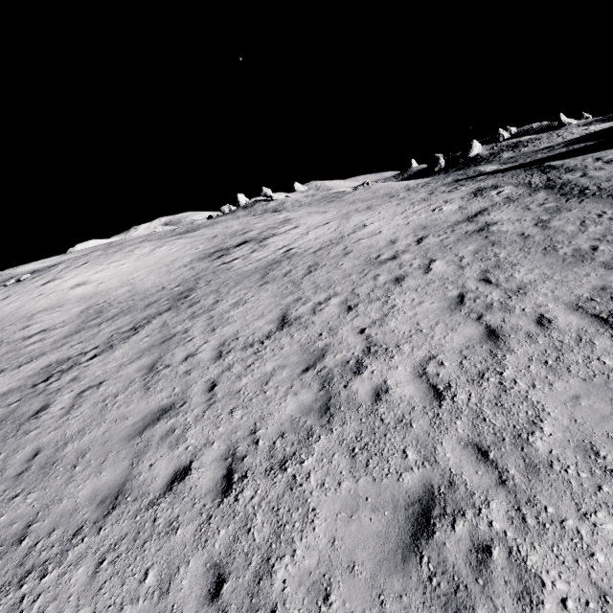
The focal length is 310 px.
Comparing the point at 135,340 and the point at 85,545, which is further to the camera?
the point at 135,340

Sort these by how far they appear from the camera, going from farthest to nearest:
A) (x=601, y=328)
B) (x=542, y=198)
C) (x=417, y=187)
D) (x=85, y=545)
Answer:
(x=417, y=187) → (x=542, y=198) → (x=601, y=328) → (x=85, y=545)

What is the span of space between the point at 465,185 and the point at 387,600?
25.6m

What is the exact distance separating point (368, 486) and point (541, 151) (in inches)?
1510

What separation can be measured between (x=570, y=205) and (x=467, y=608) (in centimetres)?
1530

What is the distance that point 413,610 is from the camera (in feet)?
11.0

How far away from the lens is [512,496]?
4.08 meters

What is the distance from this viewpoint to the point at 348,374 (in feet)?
22.6

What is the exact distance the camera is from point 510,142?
60906mm

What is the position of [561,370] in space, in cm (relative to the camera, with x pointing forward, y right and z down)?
(567, 472, 118)

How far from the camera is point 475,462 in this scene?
4.59 m

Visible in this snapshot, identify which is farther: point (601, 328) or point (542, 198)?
point (542, 198)

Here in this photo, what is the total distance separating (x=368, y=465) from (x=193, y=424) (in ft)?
12.6

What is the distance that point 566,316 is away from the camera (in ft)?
22.7

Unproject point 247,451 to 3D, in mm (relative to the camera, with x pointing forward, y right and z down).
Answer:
(5707, -1097, 2702)

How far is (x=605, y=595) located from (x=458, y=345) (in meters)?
4.33

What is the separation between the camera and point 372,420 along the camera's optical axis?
224 inches

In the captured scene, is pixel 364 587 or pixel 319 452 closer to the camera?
pixel 364 587

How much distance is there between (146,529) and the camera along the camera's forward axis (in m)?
4.85

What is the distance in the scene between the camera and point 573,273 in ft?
27.3

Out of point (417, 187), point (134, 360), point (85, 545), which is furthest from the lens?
point (417, 187)

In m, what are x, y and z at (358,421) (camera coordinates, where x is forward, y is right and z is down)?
(5.71, 0.97, 2.15)

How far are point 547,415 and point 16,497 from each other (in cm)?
985
